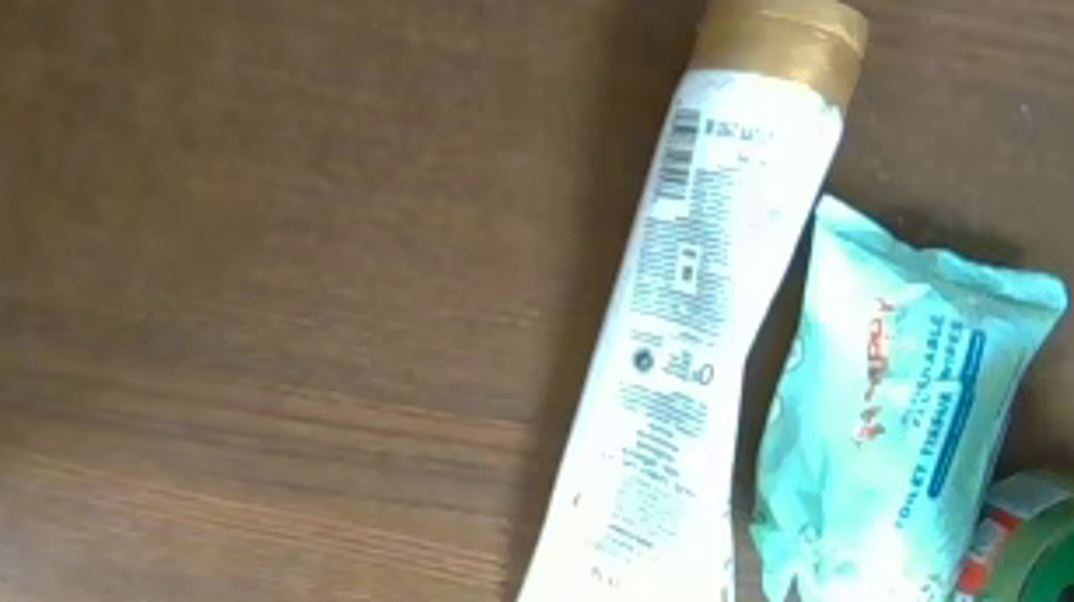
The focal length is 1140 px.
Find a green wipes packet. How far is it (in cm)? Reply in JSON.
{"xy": [928, 323], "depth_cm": 32.0}
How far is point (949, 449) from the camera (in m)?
0.317
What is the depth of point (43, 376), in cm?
35.3
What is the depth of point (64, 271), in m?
0.353
